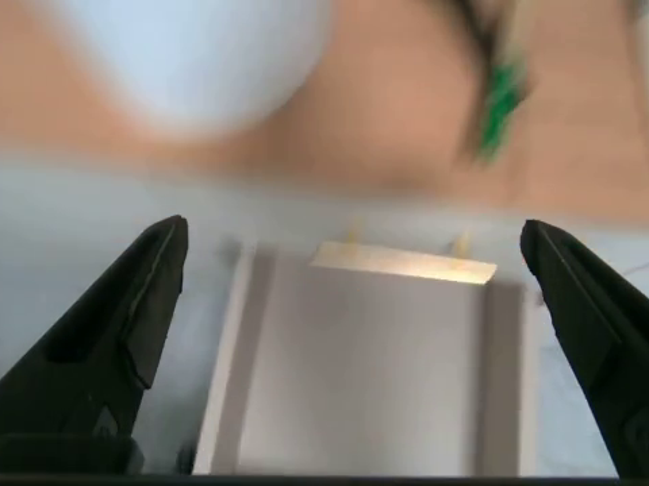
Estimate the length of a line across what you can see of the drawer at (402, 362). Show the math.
True size ≈ 36.8 cm
Endpoints: (217, 360), (536, 365)
Size in pixels = √((536 - 217)² + (365 - 360)²) = 319 px
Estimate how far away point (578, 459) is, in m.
0.907
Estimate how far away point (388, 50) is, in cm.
29.8
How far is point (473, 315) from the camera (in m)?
0.651
